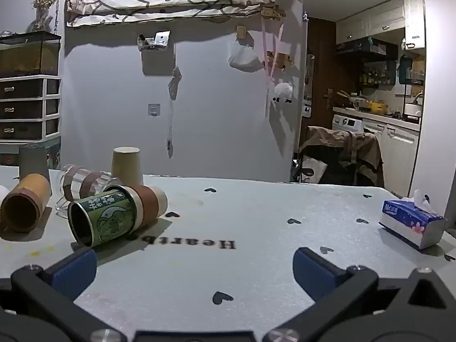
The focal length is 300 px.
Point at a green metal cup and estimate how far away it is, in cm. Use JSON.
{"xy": [100, 218], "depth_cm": 41.5}
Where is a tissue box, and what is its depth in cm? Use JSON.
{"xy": [420, 227], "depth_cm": 43.3}
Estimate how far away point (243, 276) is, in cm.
39.3
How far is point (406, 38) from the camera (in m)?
1.781
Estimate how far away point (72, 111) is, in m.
1.385
